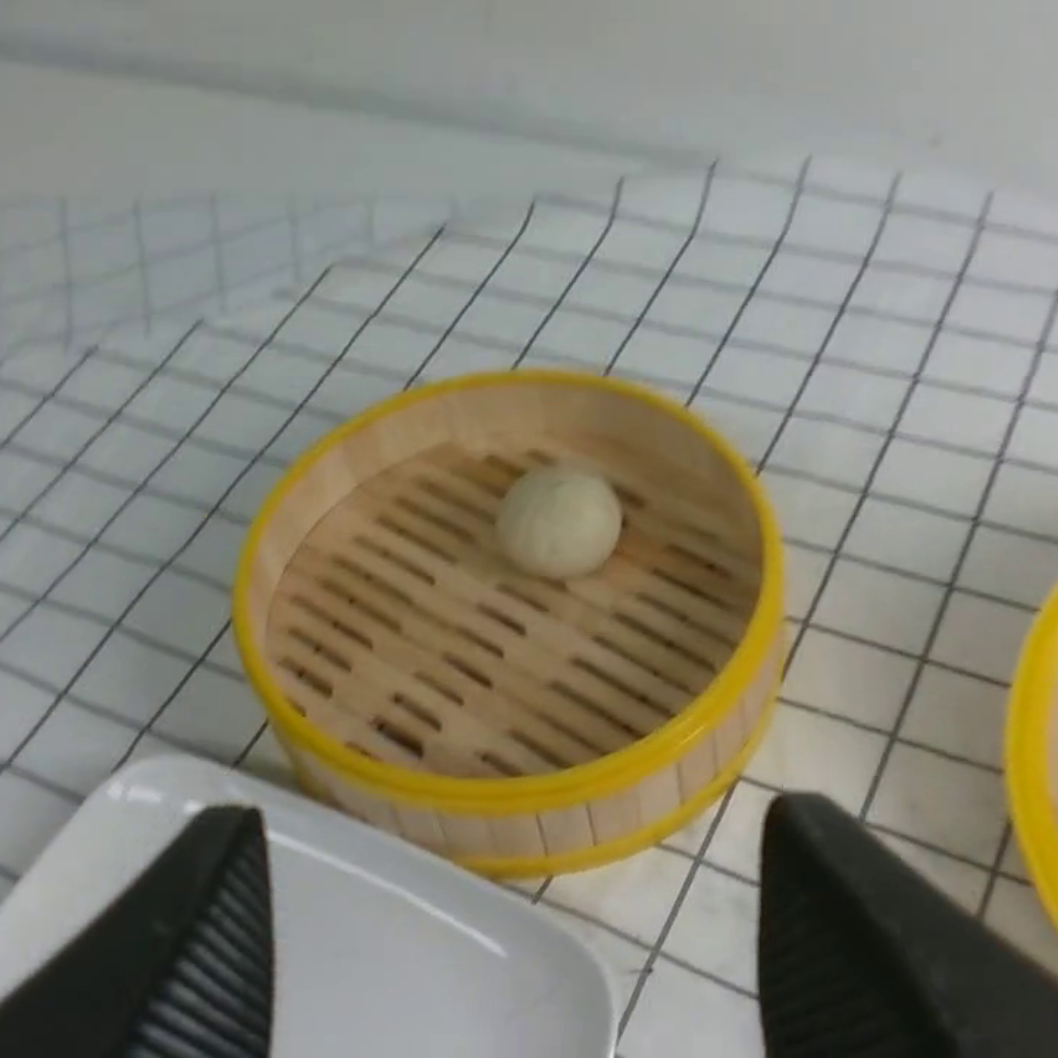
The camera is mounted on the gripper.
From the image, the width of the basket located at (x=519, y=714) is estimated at 21.0 centimetres.
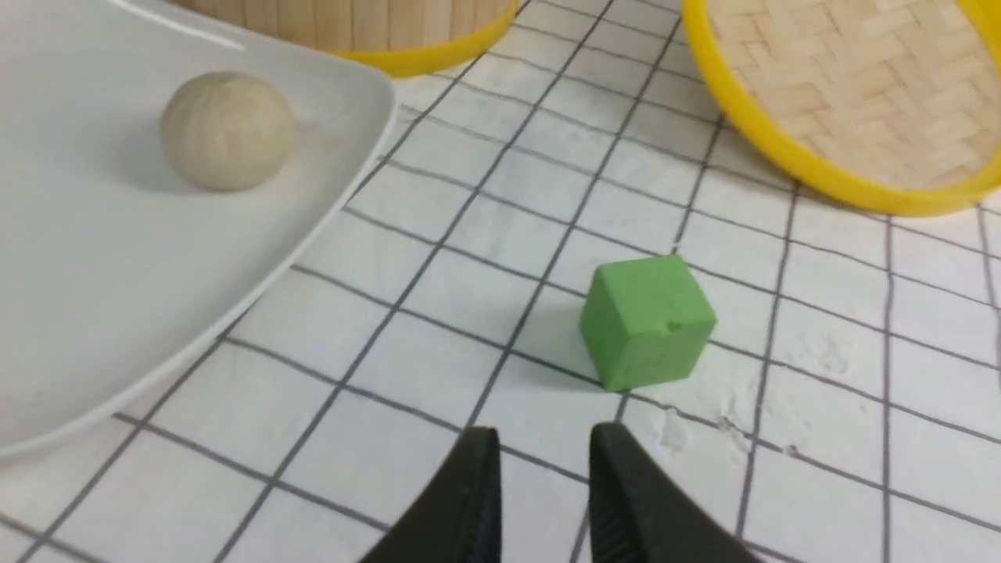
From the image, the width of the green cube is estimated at 5.0 centimetres.
